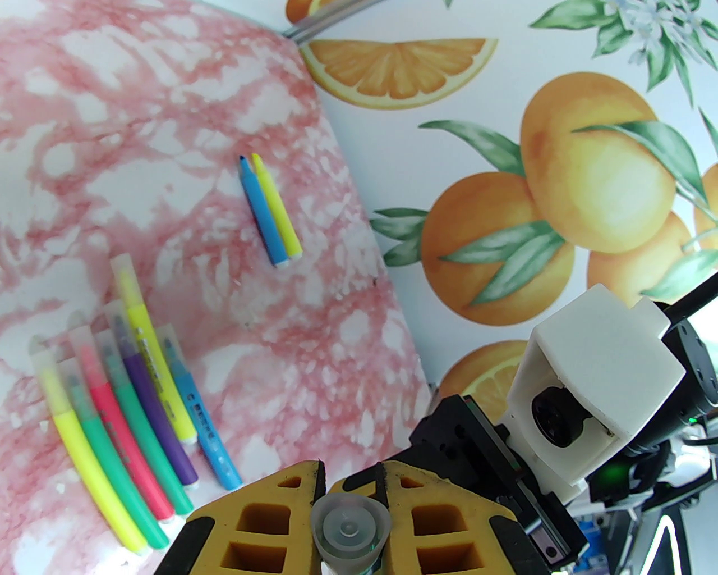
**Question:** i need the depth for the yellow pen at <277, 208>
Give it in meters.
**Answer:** Around 0.376 meters.

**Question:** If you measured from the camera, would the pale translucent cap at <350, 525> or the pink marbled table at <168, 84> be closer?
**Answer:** The pale translucent cap, by the look of it.

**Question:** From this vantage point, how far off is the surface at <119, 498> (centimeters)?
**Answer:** Close to 16.0 centimeters.

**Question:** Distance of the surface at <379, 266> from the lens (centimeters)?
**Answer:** It's 61.3 centimeters away.

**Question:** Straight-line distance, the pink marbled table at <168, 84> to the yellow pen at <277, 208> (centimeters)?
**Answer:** Approximately 17.4 centimeters.

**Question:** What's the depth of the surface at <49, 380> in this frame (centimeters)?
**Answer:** About 15.0 centimeters.

